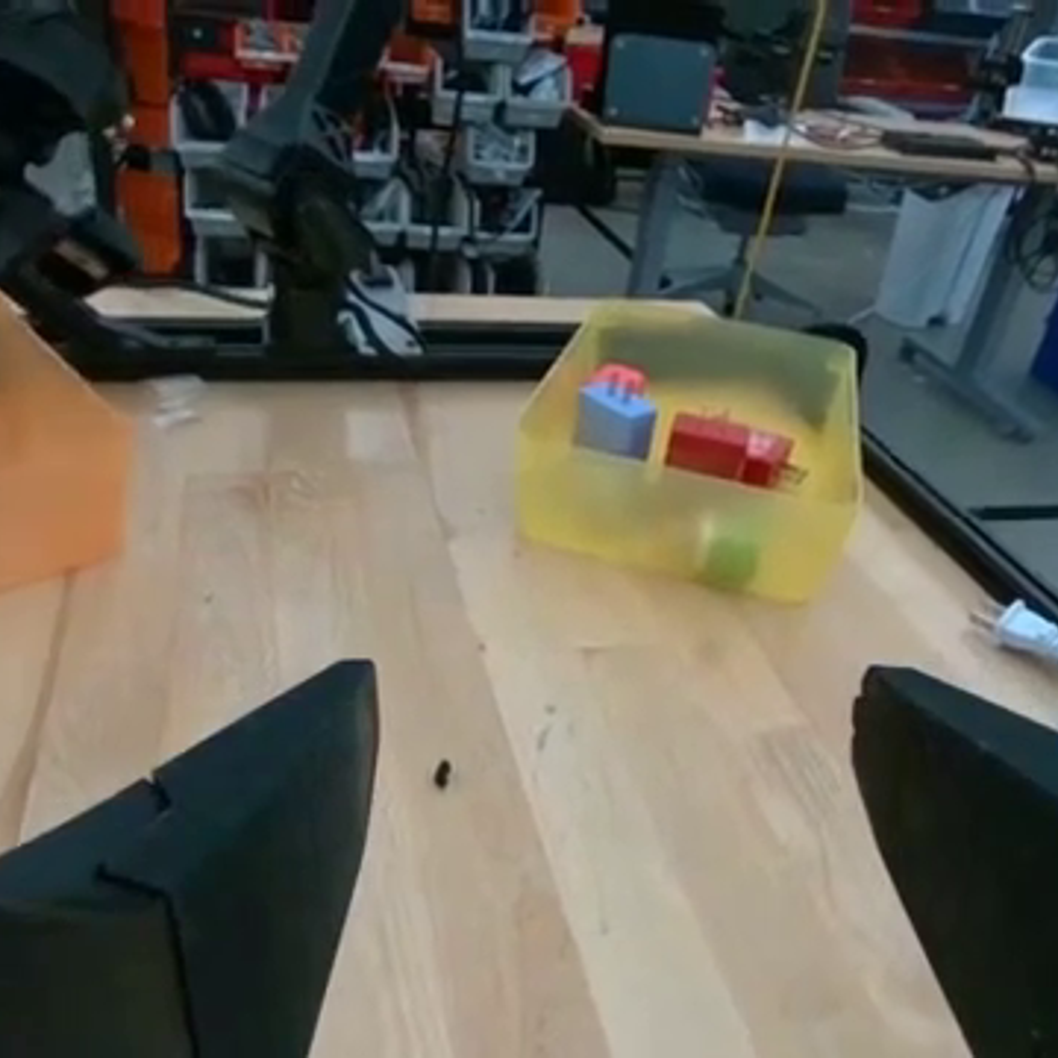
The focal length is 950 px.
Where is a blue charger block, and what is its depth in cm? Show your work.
Location: (615, 424)
Edge pixels: (581, 412), (652, 429)
Span in pixels = √((652 - 581)² + (429 - 412)²) = 73 px
Real span ≈ 4.5 cm
Depth = focal length · real span / span in pixels = 950 · 4.5 / 73 = 58.6 cm
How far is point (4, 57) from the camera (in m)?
0.408
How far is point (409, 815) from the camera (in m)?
0.363
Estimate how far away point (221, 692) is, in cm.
40.7
